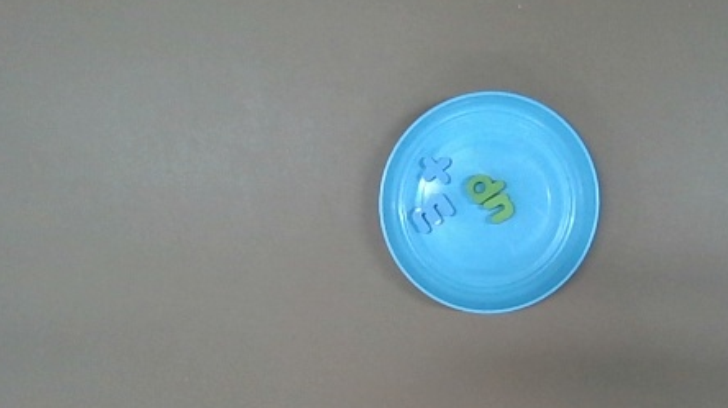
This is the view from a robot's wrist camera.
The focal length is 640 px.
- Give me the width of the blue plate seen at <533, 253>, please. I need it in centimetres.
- roughly 20 cm
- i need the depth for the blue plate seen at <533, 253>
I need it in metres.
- roughly 0.60 m
